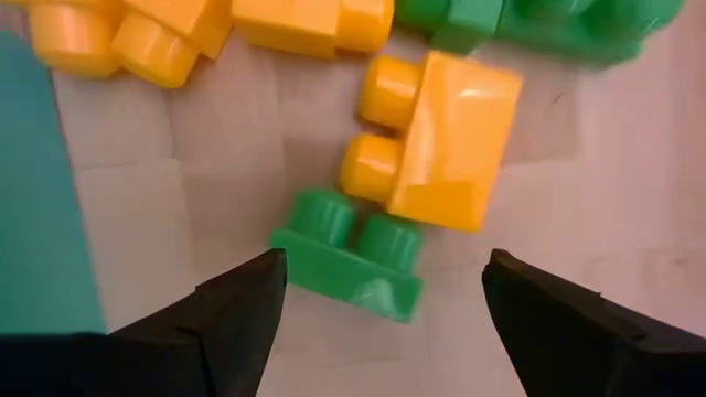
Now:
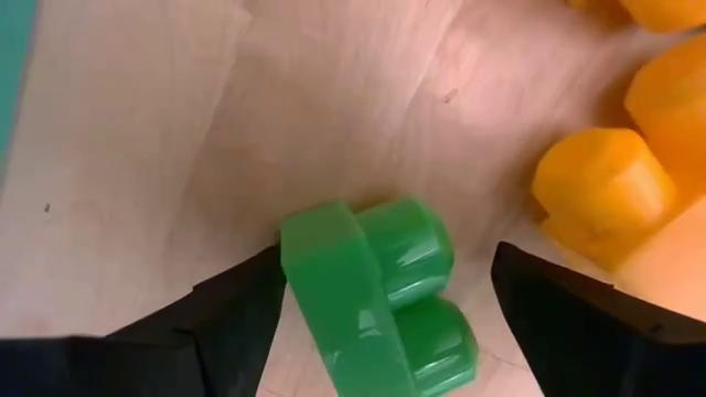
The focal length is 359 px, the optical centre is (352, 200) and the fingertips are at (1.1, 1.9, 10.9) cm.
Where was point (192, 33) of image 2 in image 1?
[151, 179]
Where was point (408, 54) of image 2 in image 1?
[267, 129]
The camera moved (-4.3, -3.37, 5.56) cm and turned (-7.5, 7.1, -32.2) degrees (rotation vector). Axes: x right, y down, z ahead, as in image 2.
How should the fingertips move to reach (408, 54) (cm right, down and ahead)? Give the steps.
In image 1: (267, 129)
Lens distortion: small
Without the rotation = (267, 129) rotated by (7.5, -7.1, 32.2) degrees = (285, 28)
Shift in x = 285 − 408 = -123 px
Pixels from centre = 285 − 352 = -67 px
Depth = (focal length × move right − pixels from centre × move ahead) ÷ shift = (359 × (-4.3) − (-67) × 5.56) ÷ (-123) = (-1543.7 − (-372.52)) ÷ (-123) = -1171.18 ÷ (-123) = 9.5 cm
Right of the camera = (x − centre x) × depth ÷ focal length = (408 − 352) × 9.5 ÷ 359 = 1.5 cm
Down from the camera = (y − centre y) × depth ÷ focal length = (54 − 200) × 9.5 ÷ 359 = -3.9 cm
Offset = (right, down, depth) − fingertips = (1.5, -3.9, 9.5) − (1.1, 1.9, 10.9) = (0.4, -5.8, -1.4) cm
Between the fingers? no
